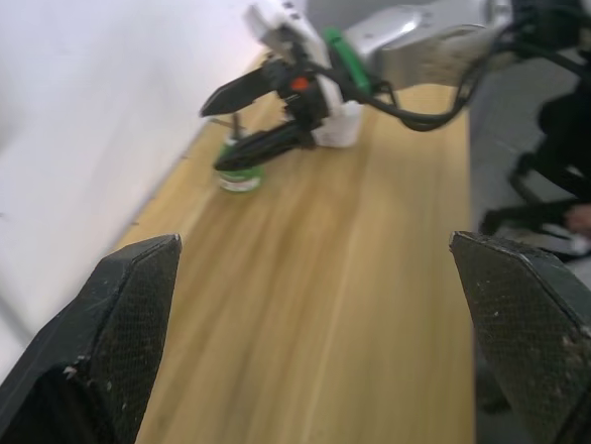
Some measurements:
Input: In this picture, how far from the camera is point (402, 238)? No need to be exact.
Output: It's 35 centimeters away.
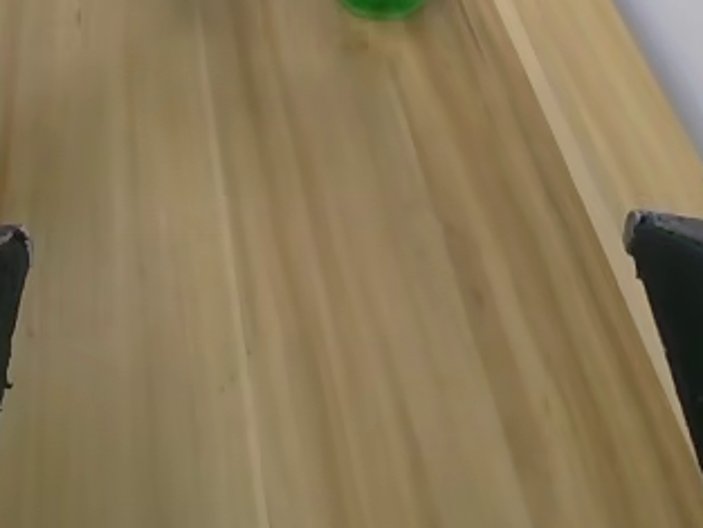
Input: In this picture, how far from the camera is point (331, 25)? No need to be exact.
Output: It's 40 centimeters away.
